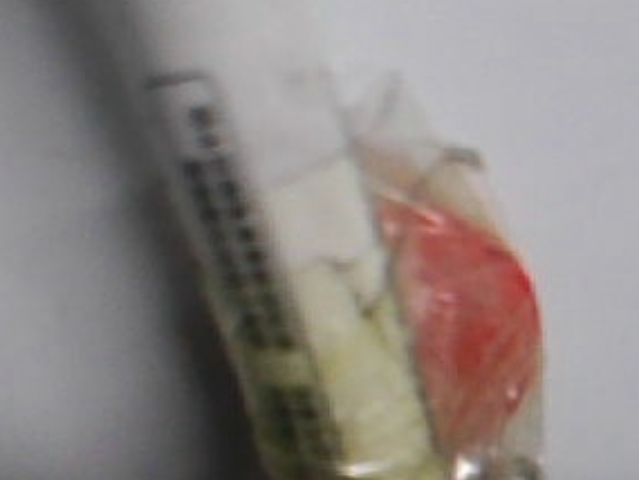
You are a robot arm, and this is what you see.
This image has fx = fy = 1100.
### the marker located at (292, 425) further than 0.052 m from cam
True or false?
true

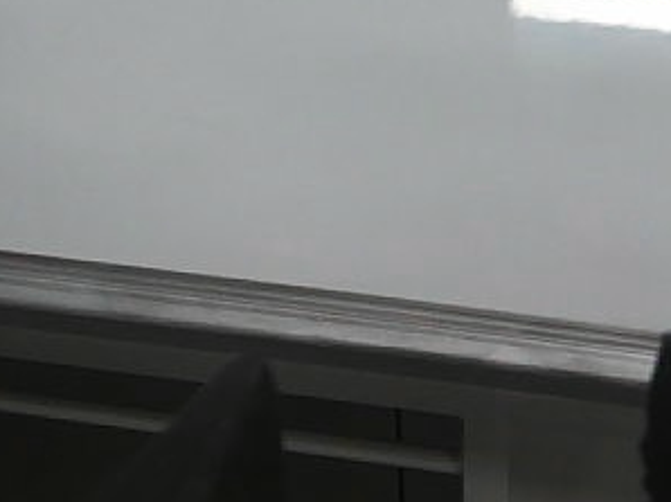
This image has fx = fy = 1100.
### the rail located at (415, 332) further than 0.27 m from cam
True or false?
true

